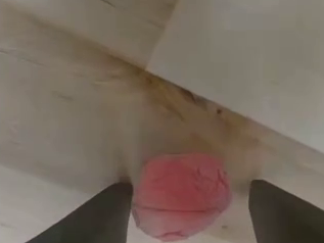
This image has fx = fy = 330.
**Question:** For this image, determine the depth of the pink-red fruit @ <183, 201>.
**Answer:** 0.091 m

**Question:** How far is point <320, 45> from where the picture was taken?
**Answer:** 0.083 m

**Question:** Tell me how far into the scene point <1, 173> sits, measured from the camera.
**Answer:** 0.090 m

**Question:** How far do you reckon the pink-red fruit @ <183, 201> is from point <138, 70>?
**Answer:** 0.038 m

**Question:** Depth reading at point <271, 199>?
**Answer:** 0.089 m

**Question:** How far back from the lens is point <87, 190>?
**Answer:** 0.094 m

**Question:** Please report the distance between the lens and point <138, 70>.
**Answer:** 0.082 m

